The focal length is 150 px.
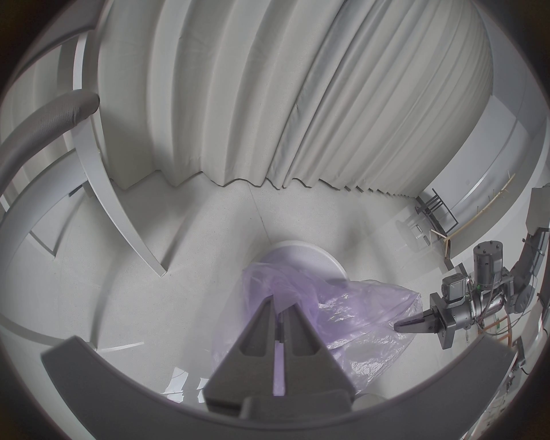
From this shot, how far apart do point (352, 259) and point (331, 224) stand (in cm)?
20.8

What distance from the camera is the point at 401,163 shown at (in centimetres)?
103.4

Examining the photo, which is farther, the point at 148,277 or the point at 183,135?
the point at 183,135

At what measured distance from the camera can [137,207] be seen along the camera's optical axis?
1.434 feet

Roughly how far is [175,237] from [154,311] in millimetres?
242

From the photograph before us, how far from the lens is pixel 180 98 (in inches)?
12.46

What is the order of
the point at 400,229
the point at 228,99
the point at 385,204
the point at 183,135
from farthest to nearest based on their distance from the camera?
the point at 385,204 > the point at 400,229 > the point at 183,135 > the point at 228,99

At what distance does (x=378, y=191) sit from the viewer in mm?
1423

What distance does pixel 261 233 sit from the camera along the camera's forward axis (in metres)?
0.576

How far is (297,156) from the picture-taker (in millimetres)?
636

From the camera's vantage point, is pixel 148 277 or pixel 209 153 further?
pixel 209 153

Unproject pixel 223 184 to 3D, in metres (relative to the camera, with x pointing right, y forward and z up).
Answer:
(-0.221, 0.618, 0.160)

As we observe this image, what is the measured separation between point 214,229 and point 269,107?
48.5 centimetres

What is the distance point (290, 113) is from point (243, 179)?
14.91 inches

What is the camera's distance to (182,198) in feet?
1.770

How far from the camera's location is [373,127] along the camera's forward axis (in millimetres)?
640

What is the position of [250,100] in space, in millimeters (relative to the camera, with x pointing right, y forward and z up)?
(-83, 413, 408)

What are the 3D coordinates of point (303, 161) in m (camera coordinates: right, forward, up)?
(0.156, 0.766, 0.320)

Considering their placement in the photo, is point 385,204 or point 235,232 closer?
point 235,232

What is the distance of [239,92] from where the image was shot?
35.2 cm

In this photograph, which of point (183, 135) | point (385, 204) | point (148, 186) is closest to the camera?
point (183, 135)

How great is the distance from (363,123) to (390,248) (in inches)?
31.71

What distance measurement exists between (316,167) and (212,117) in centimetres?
56.3
